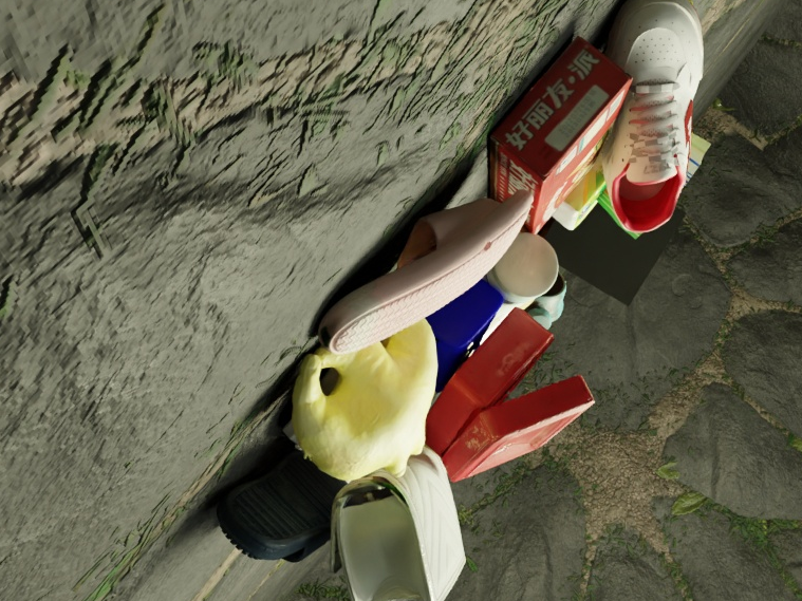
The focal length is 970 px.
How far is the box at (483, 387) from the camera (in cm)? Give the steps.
Edge pixels: (425, 440), (552, 338)
True size across the view ≈ 16.8 cm
Size in pixels = √((552 − 425)² + (440 − 338)²) = 163 px
Distance = focal length × true size ÷ size in pixels = 970 × 16.8 ÷ 163 = 100.0 cm
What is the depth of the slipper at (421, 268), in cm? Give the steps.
Edge pixels: (350, 353), (513, 194)
True size across the view ≈ 18.4 cm
Size in pixels = √((513 − 350)² + (353 − 194)²) = 228 px
Distance = focal length × true size ÷ size in pixels = 970 × 18.4 ÷ 228 = 78.3 cm
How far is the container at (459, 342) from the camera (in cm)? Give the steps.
Edge pixels: (504, 300), (435, 384)
True size across the view ≈ 11.0 cm
Size in pixels = √((504 − 435)² + (384 − 300)²) = 109 px
Distance = focal length × true size ÷ size in pixels = 970 × 11.0 ÷ 109 = 97.9 cm
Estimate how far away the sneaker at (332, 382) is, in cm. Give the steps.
Edge pixels: (285, 437), (439, 391)
True size across the view ≈ 15.5 cm
Size in pixels = √((439 − 285)² + (437 − 391)²) = 161 px
Distance = focal length × true size ÷ size in pixels = 970 × 15.5 ÷ 161 = 93.4 cm
